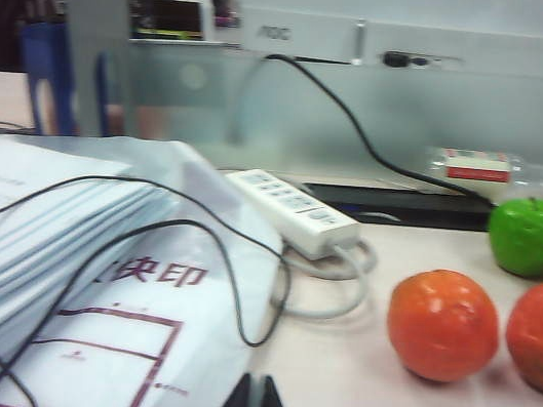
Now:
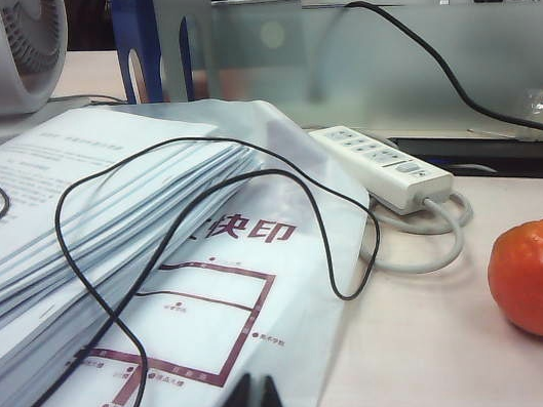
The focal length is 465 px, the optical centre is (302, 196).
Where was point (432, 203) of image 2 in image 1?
[340, 250]
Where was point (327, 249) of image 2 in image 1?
[237, 296]
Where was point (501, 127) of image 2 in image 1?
[404, 179]
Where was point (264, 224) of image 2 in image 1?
[174, 267]
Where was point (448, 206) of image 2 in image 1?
[354, 253]
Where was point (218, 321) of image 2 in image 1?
[119, 371]
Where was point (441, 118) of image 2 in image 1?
[352, 167]
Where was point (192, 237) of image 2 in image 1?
[96, 280]
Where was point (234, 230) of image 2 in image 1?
[143, 273]
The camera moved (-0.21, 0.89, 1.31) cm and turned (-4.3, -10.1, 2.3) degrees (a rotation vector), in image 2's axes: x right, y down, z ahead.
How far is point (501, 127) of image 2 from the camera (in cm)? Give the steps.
Same point in image 1: (404, 179)
Lens distortion: small
Without the rotation = (404, 179) rotated by (4.3, 10.1, -2.3) degrees = (494, 136)
Shift in y = 136 - 127 = 9 px, too small to triangulate
Estimated depth ≈ 63.2 cm
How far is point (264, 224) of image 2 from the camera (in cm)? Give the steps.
Same point in image 1: (174, 267)
Lens distortion: small
Without the rotation = (174, 267) rotated by (4.3, 10.1, -2.3) degrees = (262, 233)
Shift in y = 233 - 224 = 9 px, too small to triangulate
Estimated depth ≈ 39.5 cm
